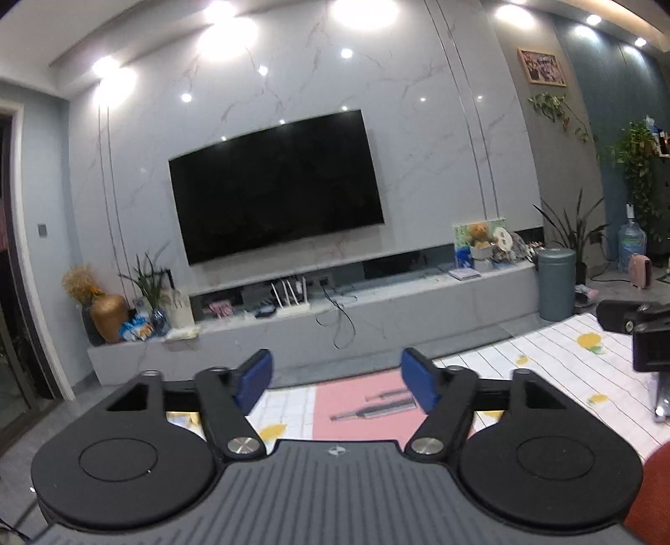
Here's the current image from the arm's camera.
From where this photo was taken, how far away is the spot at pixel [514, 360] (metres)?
Looks like 0.638 metres.

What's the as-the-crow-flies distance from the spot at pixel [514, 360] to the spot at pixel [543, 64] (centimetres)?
Somewhere around 238.8 centimetres.

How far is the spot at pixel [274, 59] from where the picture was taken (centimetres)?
Approximately 161.1 centimetres.

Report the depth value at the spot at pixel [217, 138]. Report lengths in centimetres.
Estimated at 172.7 centimetres.

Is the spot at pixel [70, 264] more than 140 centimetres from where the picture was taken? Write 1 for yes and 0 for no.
1

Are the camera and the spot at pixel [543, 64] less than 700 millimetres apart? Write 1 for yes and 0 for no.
0

